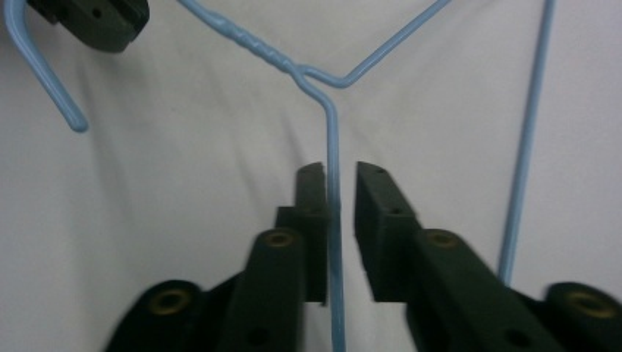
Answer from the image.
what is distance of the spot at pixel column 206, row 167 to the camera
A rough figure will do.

149 mm.

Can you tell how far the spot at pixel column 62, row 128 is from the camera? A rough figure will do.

154 mm.

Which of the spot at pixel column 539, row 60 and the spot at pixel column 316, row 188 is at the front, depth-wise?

The spot at pixel column 316, row 188.

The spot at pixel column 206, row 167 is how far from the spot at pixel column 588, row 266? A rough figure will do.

174 mm.

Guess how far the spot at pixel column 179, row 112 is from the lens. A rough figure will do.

158 mm.

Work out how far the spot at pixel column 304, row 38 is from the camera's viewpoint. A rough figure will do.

173 mm.

